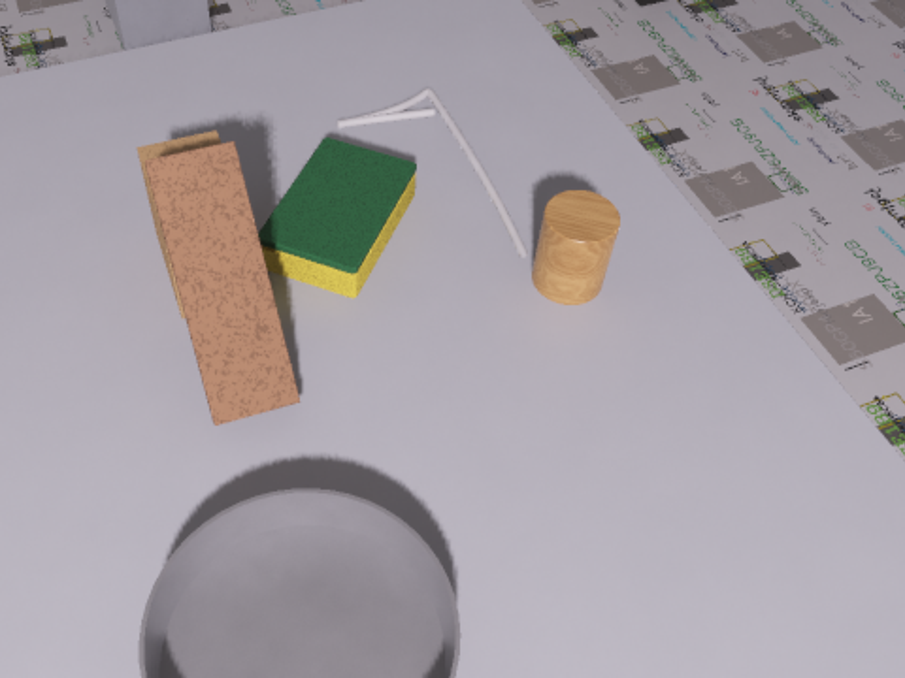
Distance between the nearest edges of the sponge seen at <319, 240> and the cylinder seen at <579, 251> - 0.094 meters
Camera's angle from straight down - 39 deg
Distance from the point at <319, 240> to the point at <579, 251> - 0.157 meters
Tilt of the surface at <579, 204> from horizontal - 0 deg
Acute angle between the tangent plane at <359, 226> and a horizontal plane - 0 deg
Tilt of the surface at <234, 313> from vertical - 47 deg
